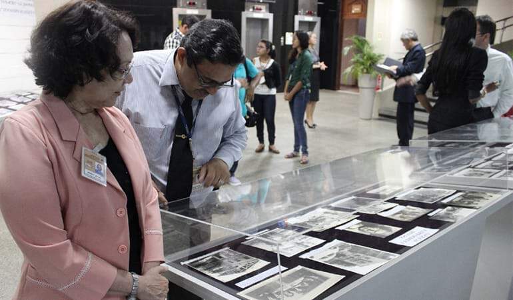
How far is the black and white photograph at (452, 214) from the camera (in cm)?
200.4
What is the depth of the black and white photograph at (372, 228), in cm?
185.1
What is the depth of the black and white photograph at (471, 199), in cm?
222.1
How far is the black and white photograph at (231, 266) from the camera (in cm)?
149.8
